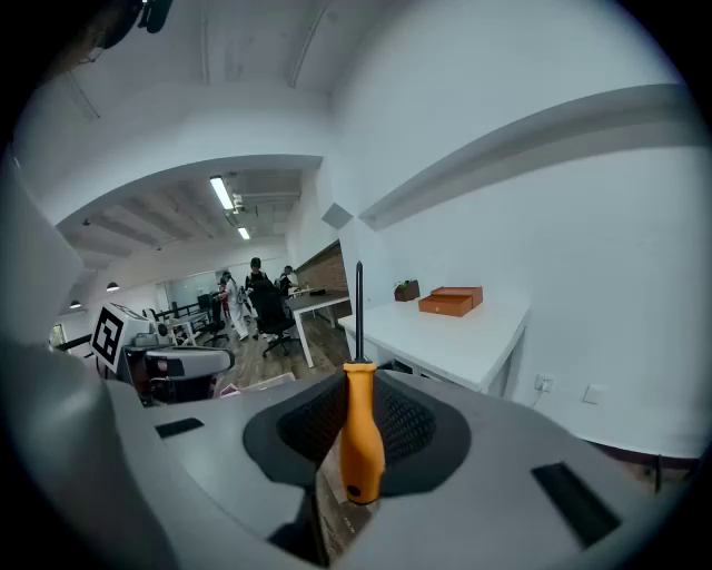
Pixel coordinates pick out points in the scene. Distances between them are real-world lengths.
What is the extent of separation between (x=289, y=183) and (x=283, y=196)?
35.0 cm

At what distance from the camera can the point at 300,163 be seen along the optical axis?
1.492 meters

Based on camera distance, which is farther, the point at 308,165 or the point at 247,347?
the point at 247,347

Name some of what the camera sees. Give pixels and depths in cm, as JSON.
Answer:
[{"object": "screwdriver", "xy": [362, 440], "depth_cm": 8.4}]

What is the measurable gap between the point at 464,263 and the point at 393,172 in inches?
29.28

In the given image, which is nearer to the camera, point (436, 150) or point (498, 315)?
point (498, 315)

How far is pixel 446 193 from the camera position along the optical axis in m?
0.872

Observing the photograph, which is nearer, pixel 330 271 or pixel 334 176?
pixel 334 176

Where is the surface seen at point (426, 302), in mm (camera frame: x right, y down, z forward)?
(370, 90, 846)

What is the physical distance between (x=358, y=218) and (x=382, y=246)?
1.116 feet

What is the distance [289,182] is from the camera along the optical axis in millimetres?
3329

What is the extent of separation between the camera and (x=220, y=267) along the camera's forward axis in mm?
5229

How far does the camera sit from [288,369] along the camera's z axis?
6.712 ft

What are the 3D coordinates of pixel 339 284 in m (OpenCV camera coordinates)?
(-0.281, -0.012, 2.841)

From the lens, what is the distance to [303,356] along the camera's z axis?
2341mm

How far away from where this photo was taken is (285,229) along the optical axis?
5.820 metres

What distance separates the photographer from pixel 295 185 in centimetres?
344.9

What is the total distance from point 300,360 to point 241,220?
4.197m
